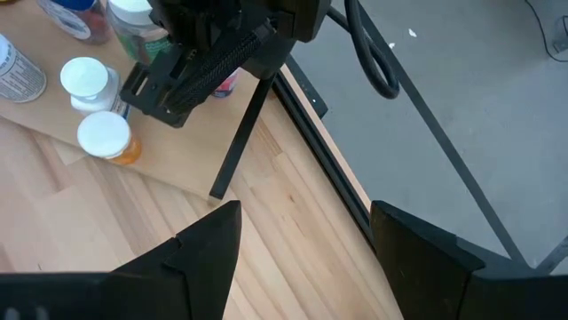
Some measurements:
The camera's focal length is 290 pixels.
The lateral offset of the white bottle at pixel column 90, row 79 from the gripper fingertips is nineteen centimetres left.
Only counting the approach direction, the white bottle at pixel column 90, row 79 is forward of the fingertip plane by eighteen centimetres.
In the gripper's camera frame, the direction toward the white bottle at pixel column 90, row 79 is up.
